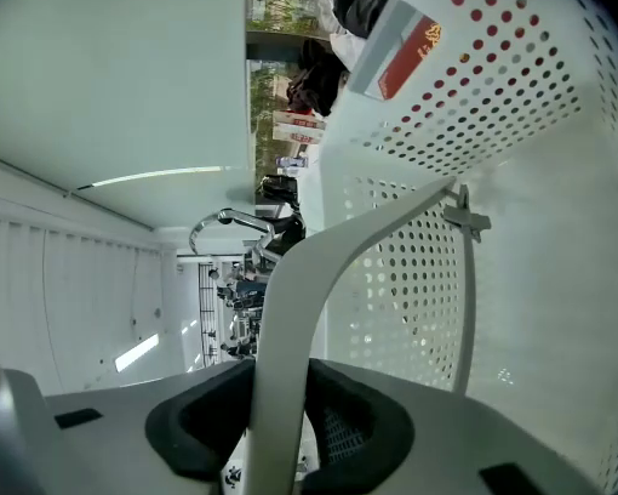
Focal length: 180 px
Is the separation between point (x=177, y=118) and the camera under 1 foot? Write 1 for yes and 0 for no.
0
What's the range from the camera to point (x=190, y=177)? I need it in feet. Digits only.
4.3
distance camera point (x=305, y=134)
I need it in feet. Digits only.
3.0
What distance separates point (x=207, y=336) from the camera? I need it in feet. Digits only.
14.1
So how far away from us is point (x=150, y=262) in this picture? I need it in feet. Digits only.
9.5
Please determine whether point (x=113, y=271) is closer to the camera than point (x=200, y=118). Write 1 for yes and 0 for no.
0
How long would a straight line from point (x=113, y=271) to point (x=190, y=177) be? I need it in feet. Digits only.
7.1
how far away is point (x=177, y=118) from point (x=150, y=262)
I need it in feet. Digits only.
11.5
